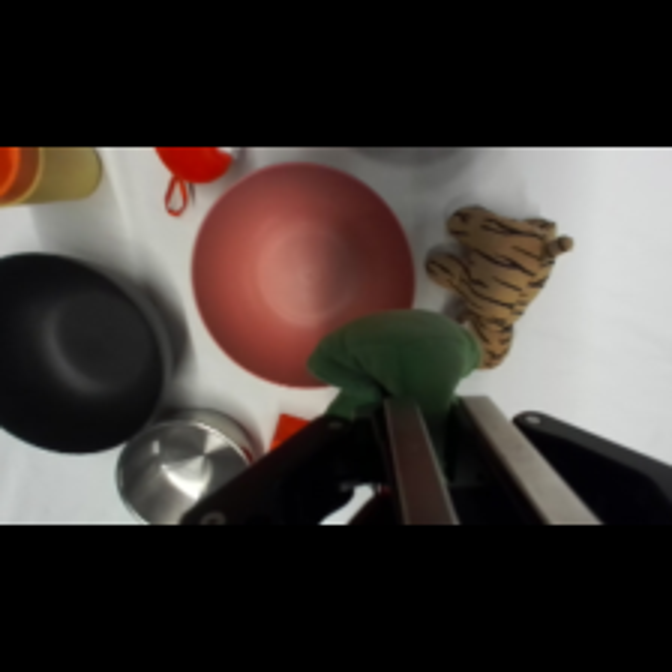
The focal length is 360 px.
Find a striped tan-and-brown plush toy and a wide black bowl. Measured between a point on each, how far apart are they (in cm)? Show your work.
Striped tan-and-brown plush toy: pixel (496, 271), depth ~ 27.6 cm
Wide black bowl: pixel (73, 352), depth ~ 36.0 cm
Gap across the image ~ 38.8 cm
Depth gap = 36.0 - 27.6 = 8.4 cm
Total distance = sqrt(gap across the image**2 + depth gap**2) = sqrt(38.8**2 + 8.4**2) = 39.7 cm
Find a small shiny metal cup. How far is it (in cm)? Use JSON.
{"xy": [184, 466], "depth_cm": 39.5}
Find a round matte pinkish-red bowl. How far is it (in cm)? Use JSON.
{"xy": [298, 271], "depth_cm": 33.7}
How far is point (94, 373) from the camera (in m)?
0.366
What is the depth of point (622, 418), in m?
0.380
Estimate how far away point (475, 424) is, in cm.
10.0
